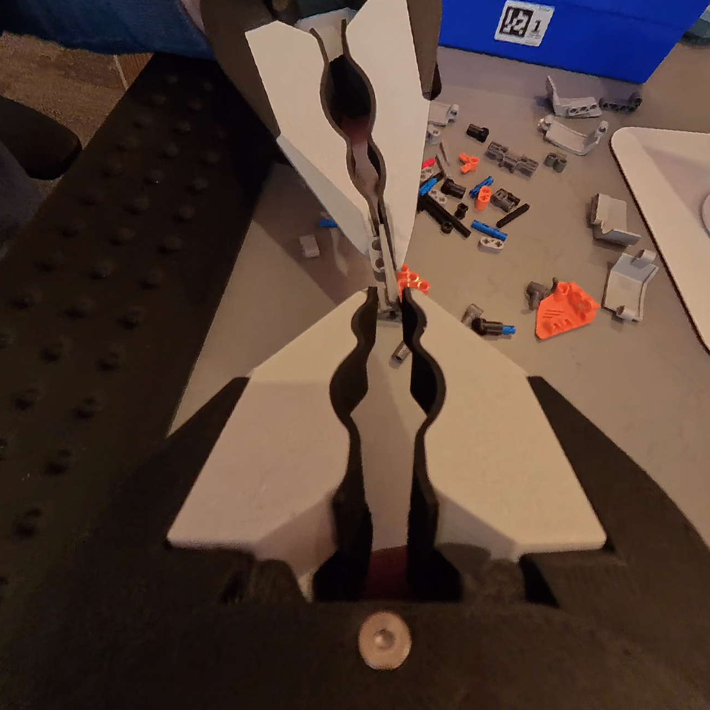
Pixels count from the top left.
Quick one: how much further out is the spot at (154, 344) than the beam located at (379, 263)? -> About 38 millimeters
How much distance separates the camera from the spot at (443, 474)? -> About 73 millimeters
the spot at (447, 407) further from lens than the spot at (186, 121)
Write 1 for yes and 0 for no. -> 0
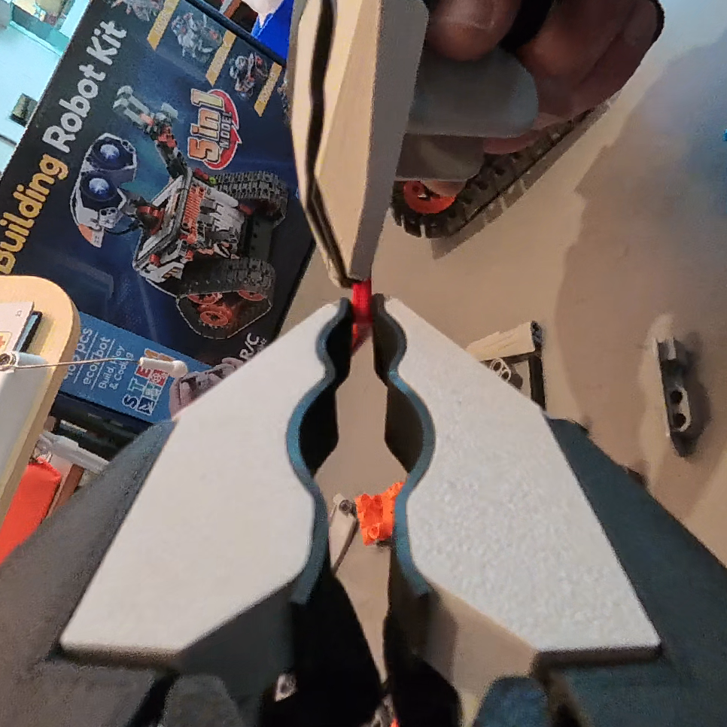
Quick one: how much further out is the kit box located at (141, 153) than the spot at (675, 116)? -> About 203 millimeters
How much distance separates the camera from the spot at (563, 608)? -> About 67 millimeters
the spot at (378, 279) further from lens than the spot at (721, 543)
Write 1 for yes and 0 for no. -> 1
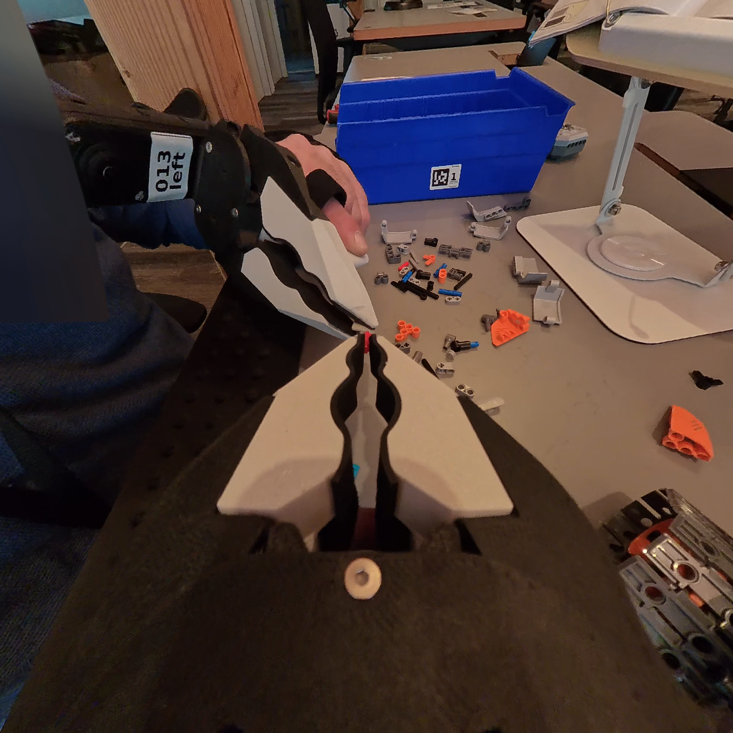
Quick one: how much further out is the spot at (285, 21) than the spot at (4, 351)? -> About 4511 millimeters
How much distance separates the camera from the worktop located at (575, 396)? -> About 242 millimeters
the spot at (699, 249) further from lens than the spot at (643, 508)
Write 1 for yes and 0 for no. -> 1
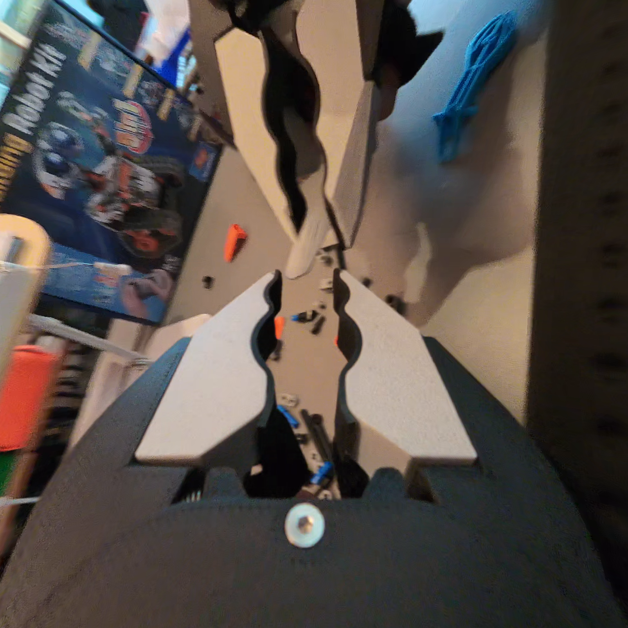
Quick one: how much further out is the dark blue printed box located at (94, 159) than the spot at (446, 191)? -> About 169 millimeters
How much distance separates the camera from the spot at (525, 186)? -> About 167 millimeters
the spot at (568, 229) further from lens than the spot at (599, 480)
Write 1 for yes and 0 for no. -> 1
